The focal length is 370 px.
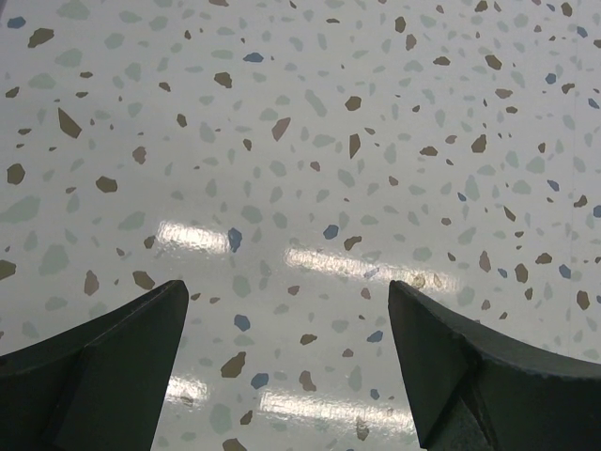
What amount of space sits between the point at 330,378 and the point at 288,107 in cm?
25.6

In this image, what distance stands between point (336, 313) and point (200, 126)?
0.705 feet

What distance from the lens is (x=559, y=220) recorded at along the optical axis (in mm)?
379

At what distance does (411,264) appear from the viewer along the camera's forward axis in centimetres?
34.8

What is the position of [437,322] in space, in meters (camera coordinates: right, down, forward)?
(0.035, 0.025, 0.097)

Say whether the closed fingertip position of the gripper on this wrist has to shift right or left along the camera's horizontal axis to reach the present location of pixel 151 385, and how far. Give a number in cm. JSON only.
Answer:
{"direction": "left", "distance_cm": 4.0}

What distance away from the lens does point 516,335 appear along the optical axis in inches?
13.77

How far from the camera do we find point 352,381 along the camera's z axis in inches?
12.65

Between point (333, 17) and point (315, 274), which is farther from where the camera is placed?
point (333, 17)

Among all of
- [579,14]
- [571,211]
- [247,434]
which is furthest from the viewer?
[579,14]

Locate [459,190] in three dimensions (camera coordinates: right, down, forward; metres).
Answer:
(0.155, -0.039, 0.369)

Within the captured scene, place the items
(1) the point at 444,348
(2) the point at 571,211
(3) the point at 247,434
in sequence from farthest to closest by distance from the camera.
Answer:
(2) the point at 571,211 → (3) the point at 247,434 → (1) the point at 444,348

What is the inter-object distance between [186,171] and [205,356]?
164mm

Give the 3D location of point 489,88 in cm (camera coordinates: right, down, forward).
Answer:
(20.0, -15.3, 39.6)

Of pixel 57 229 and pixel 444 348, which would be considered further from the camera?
pixel 57 229

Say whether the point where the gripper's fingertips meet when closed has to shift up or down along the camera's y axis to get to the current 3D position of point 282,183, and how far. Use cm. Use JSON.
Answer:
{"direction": "up", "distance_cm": 6.7}

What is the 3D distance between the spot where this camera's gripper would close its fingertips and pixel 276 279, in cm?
18.2

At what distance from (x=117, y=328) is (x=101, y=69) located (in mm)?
336

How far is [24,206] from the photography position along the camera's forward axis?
31.0 cm

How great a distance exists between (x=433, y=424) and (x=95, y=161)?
338 millimetres

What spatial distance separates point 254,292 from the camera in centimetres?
32.3

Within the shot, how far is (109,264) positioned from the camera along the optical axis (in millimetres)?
311

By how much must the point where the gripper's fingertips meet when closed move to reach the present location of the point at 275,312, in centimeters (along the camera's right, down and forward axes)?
(-1.9, 4.9, 17.5)

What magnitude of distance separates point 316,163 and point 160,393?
0.876ft

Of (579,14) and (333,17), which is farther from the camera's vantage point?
(579,14)

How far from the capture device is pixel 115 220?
31.8cm

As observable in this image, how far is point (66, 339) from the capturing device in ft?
0.284
